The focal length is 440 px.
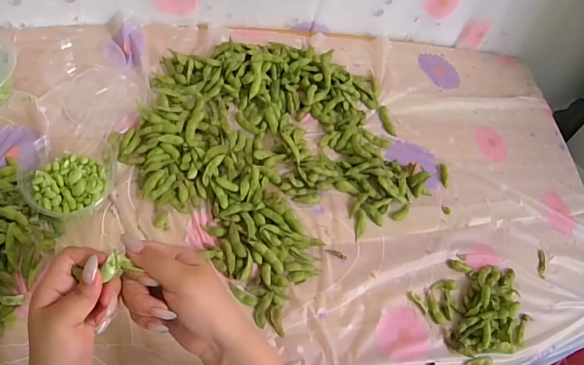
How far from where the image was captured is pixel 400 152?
2.107 feet

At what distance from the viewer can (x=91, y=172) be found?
468 millimetres

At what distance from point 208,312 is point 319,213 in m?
0.275

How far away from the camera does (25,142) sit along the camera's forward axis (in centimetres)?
49.7

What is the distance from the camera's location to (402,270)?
55.2 centimetres

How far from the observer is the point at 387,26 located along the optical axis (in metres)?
0.776

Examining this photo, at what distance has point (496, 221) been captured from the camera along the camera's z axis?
0.640m

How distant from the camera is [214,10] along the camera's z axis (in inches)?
26.18

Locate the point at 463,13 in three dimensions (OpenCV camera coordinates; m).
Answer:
(0.362, -0.322, 0.784)

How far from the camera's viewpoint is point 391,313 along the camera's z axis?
519mm

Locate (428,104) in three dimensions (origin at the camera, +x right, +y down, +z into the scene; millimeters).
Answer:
(243, -129, 727)

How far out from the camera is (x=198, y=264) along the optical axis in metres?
0.324

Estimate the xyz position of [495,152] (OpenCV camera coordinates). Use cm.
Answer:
(37.1, -4.7, 72.3)
